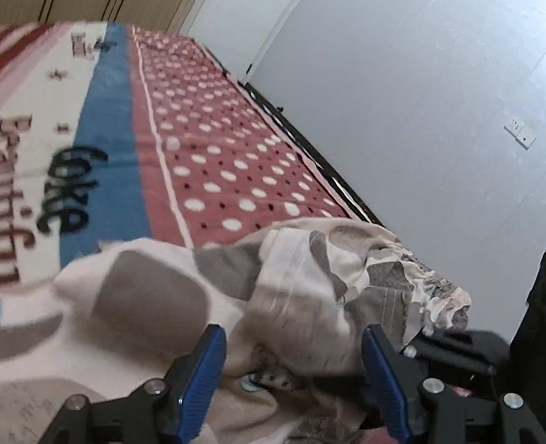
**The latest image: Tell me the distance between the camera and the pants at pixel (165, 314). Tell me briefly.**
It's about 12.3 centimeters away.

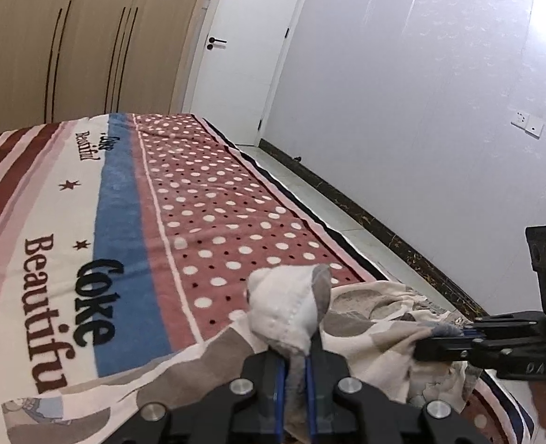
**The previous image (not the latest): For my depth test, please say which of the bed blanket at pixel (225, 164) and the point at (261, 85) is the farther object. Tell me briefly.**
Looks like the point at (261, 85).

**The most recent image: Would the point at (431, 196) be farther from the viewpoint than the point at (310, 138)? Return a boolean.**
false

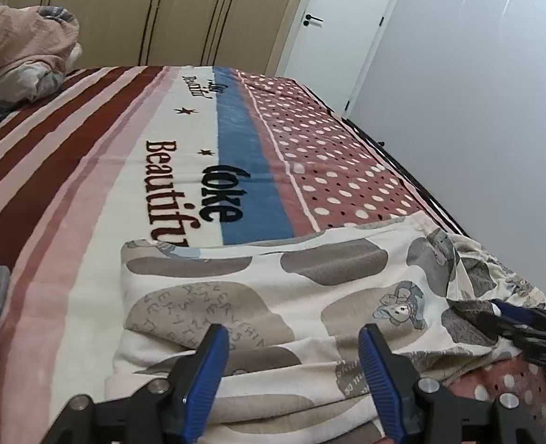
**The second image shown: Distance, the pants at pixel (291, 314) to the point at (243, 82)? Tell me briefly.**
Roughly 277.7 centimeters.

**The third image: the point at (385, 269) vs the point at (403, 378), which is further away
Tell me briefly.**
The point at (385, 269) sits farther back.

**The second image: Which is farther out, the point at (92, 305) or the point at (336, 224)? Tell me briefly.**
The point at (336, 224) is the more distant one.

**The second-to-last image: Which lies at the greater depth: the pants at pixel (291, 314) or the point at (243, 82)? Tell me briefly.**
The point at (243, 82) is more distant.

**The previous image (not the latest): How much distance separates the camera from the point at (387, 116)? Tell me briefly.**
Looks like 164.3 centimeters.

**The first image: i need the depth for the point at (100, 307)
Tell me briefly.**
The camera is 11.7 centimeters from the point at (100, 307).

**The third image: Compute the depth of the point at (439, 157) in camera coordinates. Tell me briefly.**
I'd estimate 172.3 centimeters.

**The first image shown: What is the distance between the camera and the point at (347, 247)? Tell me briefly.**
Depth: 31.6 centimeters.

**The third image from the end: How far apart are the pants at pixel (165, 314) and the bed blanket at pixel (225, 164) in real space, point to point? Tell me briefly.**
Somewhere around 26.4 centimeters.

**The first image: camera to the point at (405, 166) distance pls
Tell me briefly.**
Depth: 151.4 centimeters.

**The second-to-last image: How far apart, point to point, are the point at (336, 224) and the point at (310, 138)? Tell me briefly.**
Roughly 86.9 centimeters in a straight line.

